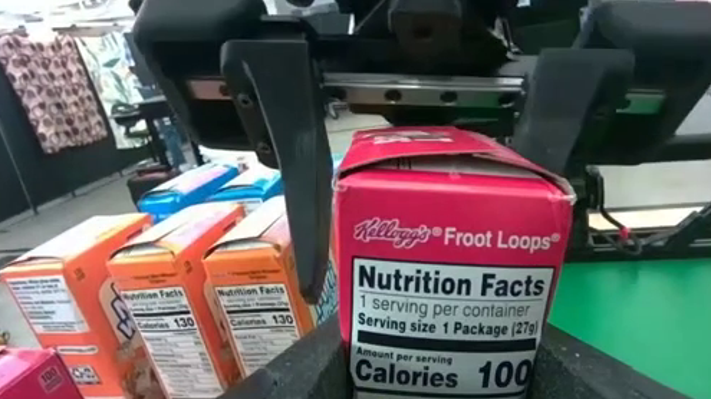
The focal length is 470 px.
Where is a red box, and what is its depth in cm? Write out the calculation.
Position in the image: (454, 213)
Edges: (339, 315), (546, 315)
Apparent size = 546 - 339 = 207 px
Physical size ≈ 3.8 cm
Depth = focal length * physical size / apparent size = 470 * 3.8 / 207 = 8.6 cm
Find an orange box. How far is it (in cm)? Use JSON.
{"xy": [59, 282], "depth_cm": 23.8}
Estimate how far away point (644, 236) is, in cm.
68.4
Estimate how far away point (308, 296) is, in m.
0.131
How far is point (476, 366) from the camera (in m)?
0.086
